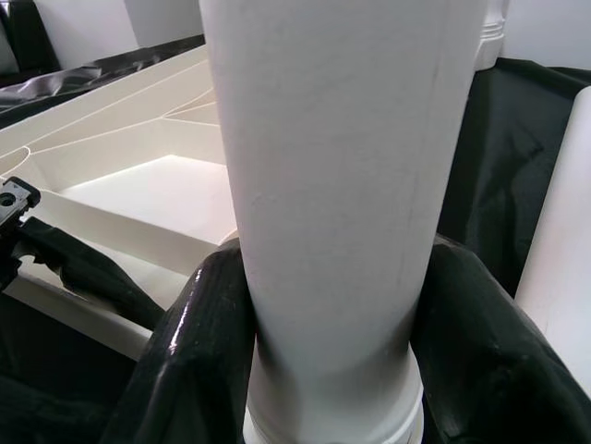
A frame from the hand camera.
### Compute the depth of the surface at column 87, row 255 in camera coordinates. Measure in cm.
It's about 17.6 cm away.

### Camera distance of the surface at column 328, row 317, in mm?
Roughly 63 mm.

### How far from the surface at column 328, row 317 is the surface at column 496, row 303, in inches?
Looks like 1.1 in.

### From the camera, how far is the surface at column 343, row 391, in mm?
73 mm, roughly.

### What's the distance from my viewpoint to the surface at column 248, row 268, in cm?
6.6 cm, roughly.

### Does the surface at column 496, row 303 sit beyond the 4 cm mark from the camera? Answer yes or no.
Yes.

